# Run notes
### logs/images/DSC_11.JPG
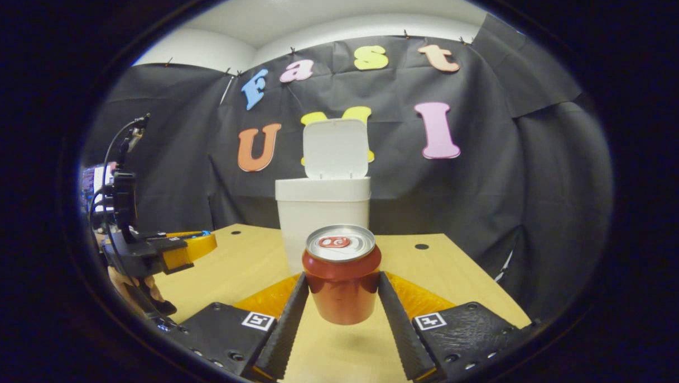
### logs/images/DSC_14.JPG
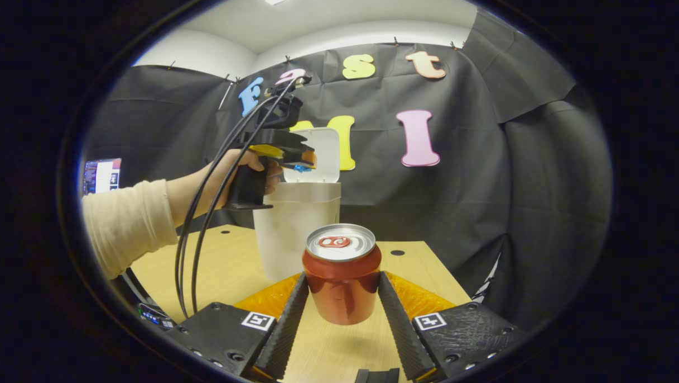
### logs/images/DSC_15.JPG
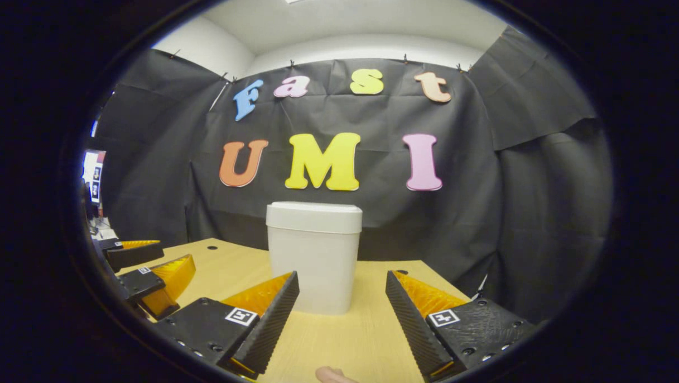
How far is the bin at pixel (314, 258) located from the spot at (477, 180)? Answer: 835 mm
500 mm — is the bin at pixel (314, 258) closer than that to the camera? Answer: yes
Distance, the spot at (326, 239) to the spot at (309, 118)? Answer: 774 mm
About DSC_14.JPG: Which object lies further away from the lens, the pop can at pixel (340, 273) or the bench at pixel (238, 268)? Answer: the bench
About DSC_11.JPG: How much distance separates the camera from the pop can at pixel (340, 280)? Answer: 100 mm
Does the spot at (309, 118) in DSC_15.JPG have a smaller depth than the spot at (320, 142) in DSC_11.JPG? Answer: no
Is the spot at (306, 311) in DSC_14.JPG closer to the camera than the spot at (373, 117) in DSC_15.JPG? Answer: yes
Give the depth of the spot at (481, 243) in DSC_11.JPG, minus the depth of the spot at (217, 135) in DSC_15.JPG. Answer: -294 mm
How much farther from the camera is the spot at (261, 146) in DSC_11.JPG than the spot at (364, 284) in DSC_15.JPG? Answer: 390 mm
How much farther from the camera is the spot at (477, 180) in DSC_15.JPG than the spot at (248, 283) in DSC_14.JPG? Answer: 301 mm
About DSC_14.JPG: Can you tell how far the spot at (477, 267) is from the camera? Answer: 601 mm
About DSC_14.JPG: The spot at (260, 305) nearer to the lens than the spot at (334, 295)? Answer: yes
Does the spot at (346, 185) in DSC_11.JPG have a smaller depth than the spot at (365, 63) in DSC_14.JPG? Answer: yes
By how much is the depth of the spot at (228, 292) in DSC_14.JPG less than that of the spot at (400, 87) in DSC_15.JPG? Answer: 496 mm
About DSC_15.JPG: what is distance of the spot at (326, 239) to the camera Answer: 334 mm
